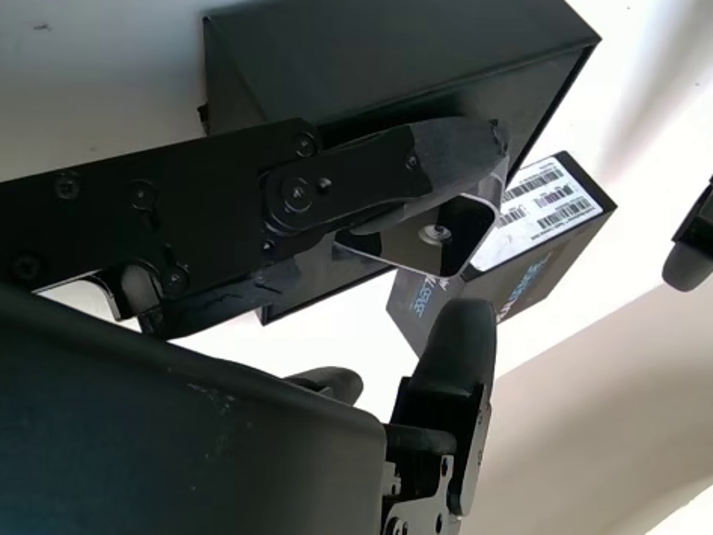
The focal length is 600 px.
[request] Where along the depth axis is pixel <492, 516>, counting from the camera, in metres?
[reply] 0.729 metres.
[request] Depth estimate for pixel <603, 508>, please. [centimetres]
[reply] 75.3 centimetres.
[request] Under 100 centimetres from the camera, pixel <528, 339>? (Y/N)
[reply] Y.
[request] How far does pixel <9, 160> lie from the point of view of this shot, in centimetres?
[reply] 13.1 centimetres.
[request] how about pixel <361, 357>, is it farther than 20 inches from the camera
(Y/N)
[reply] N.
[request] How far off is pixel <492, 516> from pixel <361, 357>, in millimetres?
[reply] 461 millimetres.
